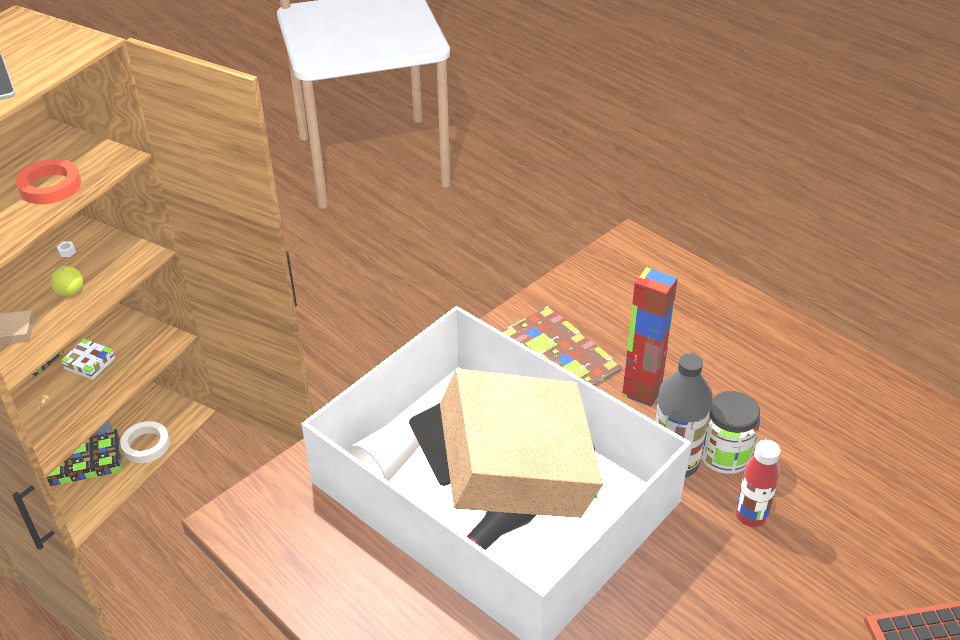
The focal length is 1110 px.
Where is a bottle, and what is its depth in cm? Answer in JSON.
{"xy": [686, 406], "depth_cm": 142.4}
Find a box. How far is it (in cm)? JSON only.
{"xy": [649, 335], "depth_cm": 152.8}
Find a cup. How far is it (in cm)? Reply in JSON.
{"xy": [387, 448], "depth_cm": 147.6}
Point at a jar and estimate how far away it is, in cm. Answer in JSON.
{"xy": [731, 432], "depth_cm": 146.6}
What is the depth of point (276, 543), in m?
1.443
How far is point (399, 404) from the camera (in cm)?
159.2
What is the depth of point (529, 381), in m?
1.423
